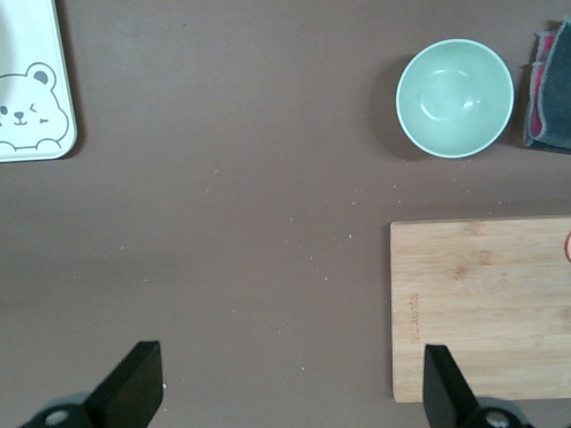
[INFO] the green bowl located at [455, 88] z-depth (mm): 489
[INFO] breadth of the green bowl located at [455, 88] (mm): 118
